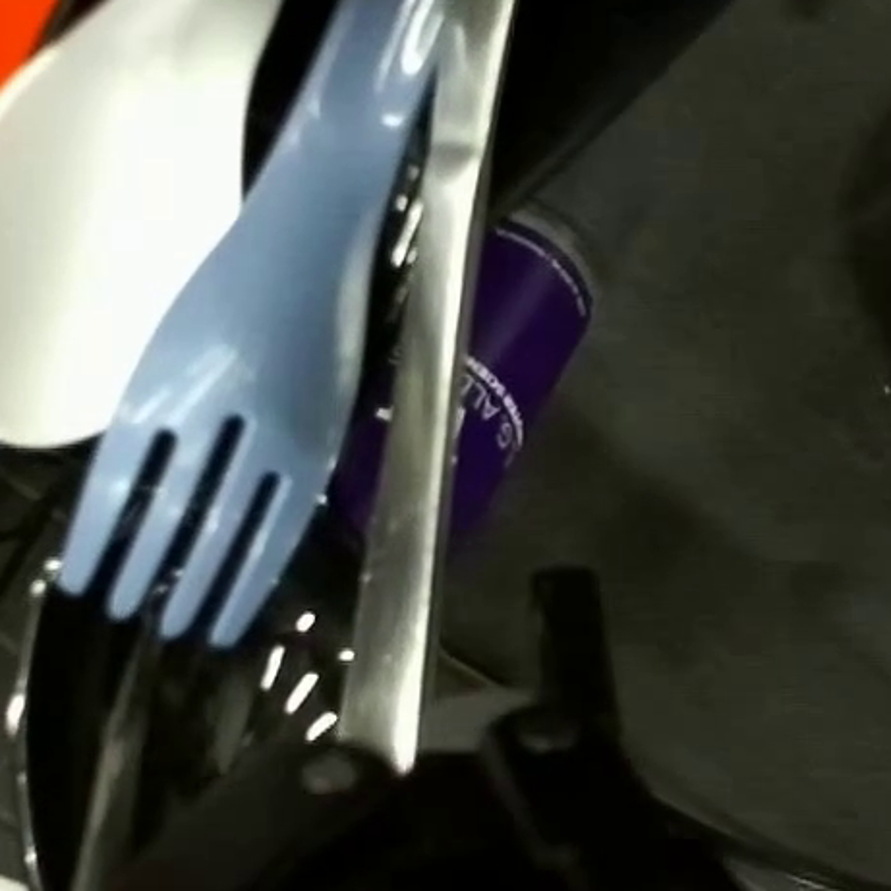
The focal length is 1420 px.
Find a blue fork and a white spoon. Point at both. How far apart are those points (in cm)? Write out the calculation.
Blue fork: pixel (244, 385), depth ≈ 17.3 cm
White spoon: pixel (89, 211), depth ≈ 16.9 cm
Offset in the image plane ≈ 2.7 cm
Depth offset = 17.3 − 16.9 = 0.4 cm
Straight-line distance = √(offset in the image plane² + depth offset²) = √(2.7² + 0.4²) = 2.7 cm
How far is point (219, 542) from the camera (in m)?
0.175
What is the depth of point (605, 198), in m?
0.358
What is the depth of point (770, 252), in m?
0.350
